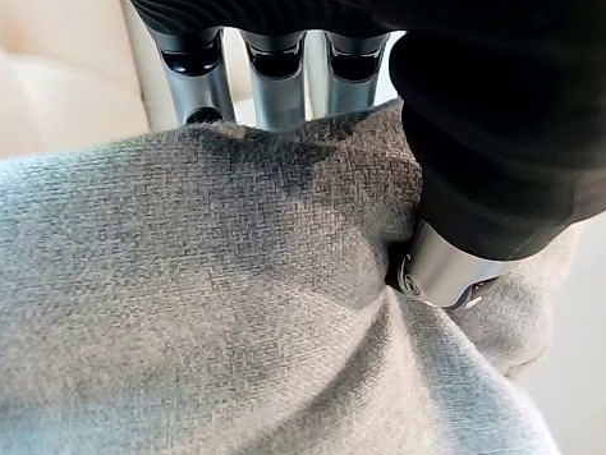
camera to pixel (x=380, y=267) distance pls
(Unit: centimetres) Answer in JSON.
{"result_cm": 8.6}

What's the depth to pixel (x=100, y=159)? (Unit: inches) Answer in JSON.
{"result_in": 3.0}

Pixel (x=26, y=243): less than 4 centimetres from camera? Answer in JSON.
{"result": false}

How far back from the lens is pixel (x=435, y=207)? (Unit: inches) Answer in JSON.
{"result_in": 2.8}

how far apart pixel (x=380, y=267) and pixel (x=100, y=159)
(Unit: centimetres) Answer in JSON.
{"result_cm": 5.9}

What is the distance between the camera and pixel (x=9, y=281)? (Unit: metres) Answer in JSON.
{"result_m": 0.084}

